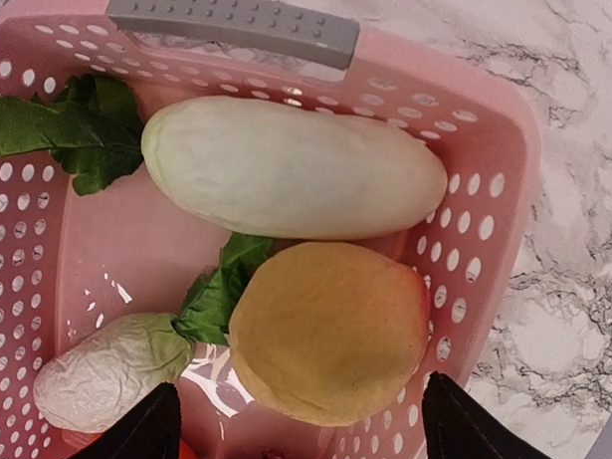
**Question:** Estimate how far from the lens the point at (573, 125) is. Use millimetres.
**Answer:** 171

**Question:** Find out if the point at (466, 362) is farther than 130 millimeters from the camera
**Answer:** No.

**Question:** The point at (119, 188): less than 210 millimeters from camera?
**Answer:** Yes.

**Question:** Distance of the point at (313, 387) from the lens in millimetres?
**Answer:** 102

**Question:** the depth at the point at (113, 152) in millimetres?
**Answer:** 148

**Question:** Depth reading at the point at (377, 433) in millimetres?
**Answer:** 134

